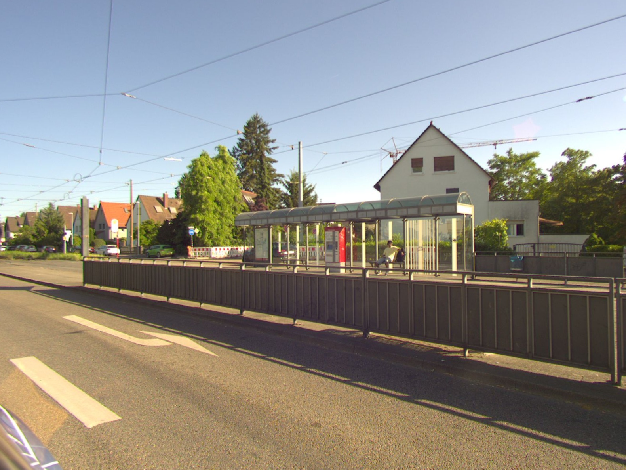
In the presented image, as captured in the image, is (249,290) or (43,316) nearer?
(249,290)

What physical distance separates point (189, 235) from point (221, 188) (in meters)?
6.64

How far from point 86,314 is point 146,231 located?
185 ft

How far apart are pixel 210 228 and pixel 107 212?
4806 cm

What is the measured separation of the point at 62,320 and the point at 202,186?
37.4 m

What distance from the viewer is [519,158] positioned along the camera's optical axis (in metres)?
50.8

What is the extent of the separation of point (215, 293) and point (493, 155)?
54786 mm

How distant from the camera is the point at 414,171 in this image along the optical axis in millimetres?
35231

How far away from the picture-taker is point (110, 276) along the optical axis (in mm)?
11783

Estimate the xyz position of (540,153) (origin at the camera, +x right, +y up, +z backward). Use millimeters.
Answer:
(29781, 10289, -50364)

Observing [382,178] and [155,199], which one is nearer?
[382,178]

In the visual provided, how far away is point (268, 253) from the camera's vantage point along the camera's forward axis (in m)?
21.4

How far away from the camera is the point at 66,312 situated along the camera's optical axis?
8.78 m

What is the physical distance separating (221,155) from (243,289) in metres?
43.8

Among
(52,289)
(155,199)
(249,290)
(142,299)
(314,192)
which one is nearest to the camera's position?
(249,290)

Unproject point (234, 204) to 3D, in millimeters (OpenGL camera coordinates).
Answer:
(-9538, 3647, -48540)

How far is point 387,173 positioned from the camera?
35.4m

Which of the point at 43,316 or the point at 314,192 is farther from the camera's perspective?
the point at 314,192

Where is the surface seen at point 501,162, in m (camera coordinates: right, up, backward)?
(25.12, 9.37, -51.47)

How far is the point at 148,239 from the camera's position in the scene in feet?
176

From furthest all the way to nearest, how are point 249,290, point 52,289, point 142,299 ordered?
point 52,289 > point 142,299 > point 249,290

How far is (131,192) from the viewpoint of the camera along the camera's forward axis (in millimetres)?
58231

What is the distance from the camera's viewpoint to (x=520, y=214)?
104ft
